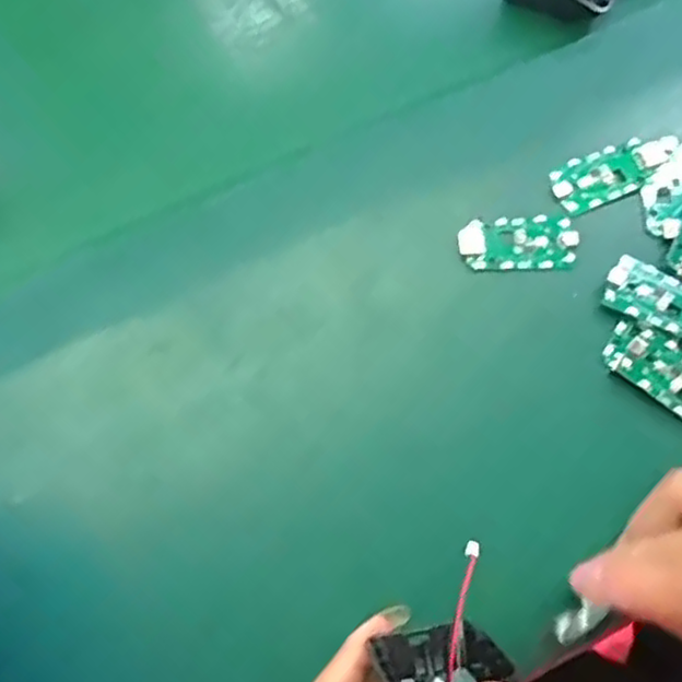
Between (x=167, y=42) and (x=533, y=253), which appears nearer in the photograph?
(x=533, y=253)

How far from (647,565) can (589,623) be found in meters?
0.033

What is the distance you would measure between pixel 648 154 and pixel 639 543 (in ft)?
0.754

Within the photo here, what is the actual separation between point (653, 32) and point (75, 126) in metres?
0.503

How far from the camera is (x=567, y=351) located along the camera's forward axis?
395mm

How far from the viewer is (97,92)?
67.4cm

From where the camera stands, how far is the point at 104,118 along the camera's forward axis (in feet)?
2.246

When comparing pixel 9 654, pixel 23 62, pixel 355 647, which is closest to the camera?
pixel 355 647

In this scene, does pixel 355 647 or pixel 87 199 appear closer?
pixel 355 647

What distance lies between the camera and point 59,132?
2.228ft

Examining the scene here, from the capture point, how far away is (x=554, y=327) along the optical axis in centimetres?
39.7

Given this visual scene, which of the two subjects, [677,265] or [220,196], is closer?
[677,265]

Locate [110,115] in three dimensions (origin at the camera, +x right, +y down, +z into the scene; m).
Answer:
(-0.220, -0.216, 0.685)

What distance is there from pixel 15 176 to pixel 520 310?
0.518 m

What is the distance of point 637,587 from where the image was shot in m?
0.287

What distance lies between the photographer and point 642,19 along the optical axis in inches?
18.01

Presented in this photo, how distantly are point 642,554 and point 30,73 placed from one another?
0.634 meters

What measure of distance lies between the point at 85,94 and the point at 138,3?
0.096 metres

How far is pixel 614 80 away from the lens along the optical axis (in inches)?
17.56

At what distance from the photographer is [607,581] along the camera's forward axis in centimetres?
29.5

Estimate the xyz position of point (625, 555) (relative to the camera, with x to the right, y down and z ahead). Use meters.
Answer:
(0.119, 0.090, 0.300)

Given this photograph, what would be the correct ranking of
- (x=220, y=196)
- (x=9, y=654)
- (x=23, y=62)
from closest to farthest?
(x=9, y=654) → (x=220, y=196) → (x=23, y=62)

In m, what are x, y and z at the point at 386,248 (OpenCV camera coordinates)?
(0.027, -0.054, 0.422)
